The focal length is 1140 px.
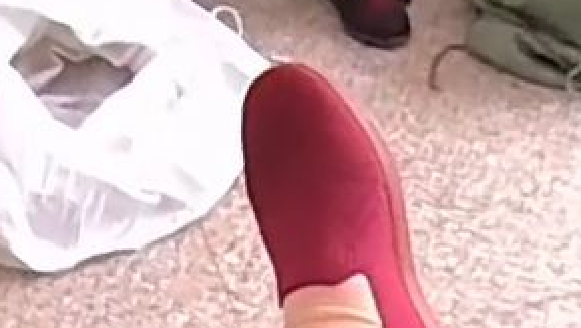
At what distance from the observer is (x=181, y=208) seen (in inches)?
54.25

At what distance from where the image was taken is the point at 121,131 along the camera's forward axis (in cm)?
138.8

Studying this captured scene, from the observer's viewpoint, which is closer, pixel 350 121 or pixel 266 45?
pixel 350 121

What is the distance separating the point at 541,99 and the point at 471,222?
0.909ft

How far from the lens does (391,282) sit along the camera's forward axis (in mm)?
592

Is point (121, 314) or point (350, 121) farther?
point (121, 314)

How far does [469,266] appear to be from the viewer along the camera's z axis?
4.317 ft

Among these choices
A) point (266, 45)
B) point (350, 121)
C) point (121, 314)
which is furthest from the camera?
point (266, 45)

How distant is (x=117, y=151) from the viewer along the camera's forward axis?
53.83 inches

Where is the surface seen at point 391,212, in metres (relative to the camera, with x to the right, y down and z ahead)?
(0.053, 0.026, 0.605)

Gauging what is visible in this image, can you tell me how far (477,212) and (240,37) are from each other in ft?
1.445

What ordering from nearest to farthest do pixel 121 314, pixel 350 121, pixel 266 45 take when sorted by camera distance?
pixel 350 121
pixel 121 314
pixel 266 45

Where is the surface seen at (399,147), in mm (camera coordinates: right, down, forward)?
(141, -20, 1504)

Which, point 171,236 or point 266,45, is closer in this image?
point 171,236

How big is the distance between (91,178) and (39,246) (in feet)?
0.333

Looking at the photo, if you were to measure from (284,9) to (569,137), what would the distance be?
514 mm

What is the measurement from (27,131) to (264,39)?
1.501 feet

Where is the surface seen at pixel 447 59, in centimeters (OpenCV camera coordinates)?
(22.3, -14.8, 166.2)

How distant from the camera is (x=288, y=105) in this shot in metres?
0.602

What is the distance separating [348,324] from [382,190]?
0.078 m

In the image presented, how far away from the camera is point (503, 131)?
1520 millimetres

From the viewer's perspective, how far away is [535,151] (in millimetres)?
1479

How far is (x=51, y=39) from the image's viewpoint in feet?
5.153
